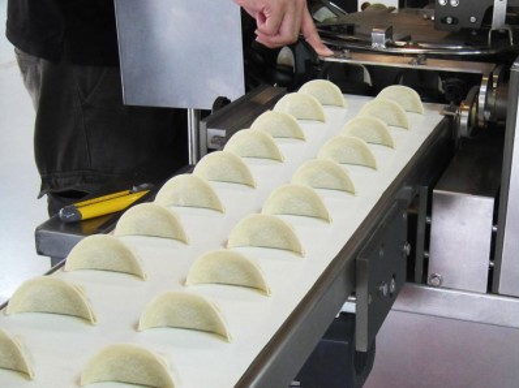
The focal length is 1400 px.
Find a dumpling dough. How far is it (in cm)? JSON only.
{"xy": [184, 314], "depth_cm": 170.8}
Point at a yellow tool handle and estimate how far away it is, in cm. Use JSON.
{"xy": [99, 206], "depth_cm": 224.2}
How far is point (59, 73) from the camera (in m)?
3.027
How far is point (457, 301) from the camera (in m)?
2.193
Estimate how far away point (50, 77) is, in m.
3.032
